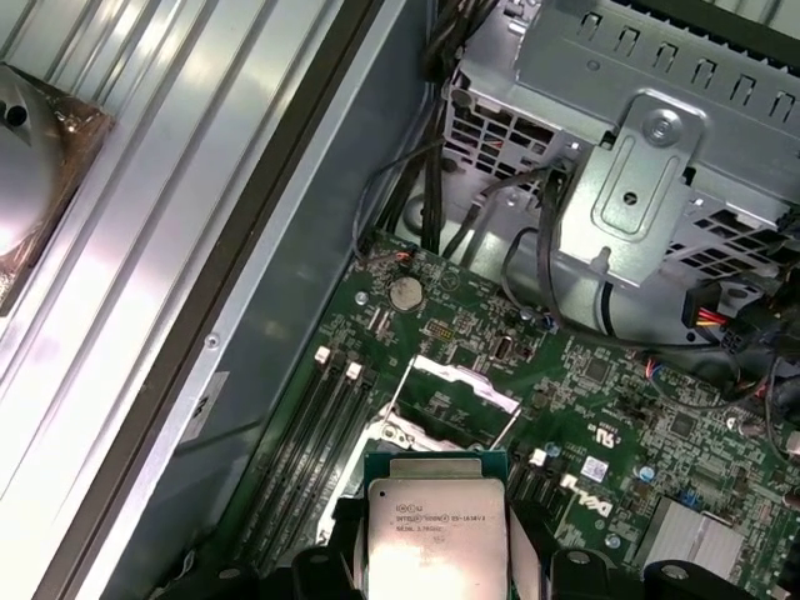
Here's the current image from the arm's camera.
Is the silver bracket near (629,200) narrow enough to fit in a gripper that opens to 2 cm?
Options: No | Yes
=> No
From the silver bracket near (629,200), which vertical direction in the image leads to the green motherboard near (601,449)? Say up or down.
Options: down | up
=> down
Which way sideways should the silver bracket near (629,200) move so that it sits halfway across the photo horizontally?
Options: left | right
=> left
